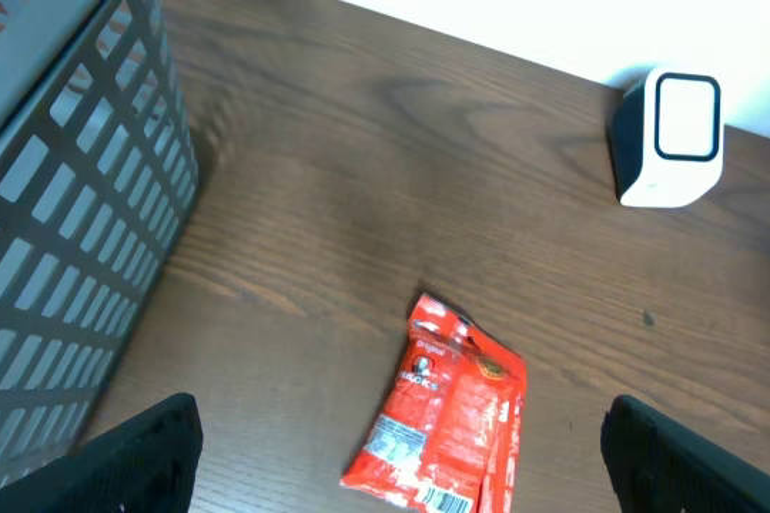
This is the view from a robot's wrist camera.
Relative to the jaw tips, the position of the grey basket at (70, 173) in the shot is higher.
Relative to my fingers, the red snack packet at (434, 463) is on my right.
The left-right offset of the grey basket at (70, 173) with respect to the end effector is 14.8 cm left.
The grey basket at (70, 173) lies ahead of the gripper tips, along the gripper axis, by 13.2 cm.
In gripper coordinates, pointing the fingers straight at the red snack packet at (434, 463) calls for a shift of 2.8 cm right and 23.2 cm down.
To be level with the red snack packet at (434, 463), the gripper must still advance 18.2 cm.
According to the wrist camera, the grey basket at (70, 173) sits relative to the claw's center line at 1.5 cm up.
